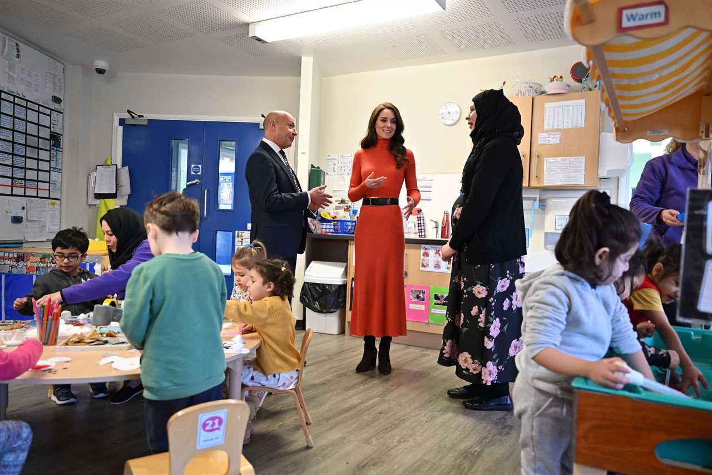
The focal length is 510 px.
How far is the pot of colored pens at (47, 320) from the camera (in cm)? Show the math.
Edges: (48, 300), (48, 346)
True size ~ 15.1 cm
Size in pixels = 346 - 300 = 46 px
Distance = focal length * true size / size in pixels = 510 * 15.1 / 46 = 167.4 cm
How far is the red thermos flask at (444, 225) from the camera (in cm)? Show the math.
Edges: (446, 211), (443, 239)
True size ~ 24.9 cm
Size in pixels = sqrt((446 - 443)**2 + (239 - 211)**2) = 28 px
Distance = focal length * true size / size in pixels = 510 * 24.9 / 28 = 453.5 cm
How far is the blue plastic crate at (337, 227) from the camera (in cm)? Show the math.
Edges: (319, 225), (355, 227)
True size ~ 33.0 cm
Size in pixels = sqrt((355 - 319)**2 + (227 - 225)**2) = 36 px
Distance = focal length * true size / size in pixels = 510 * 33.0 / 36 = 467.5 cm
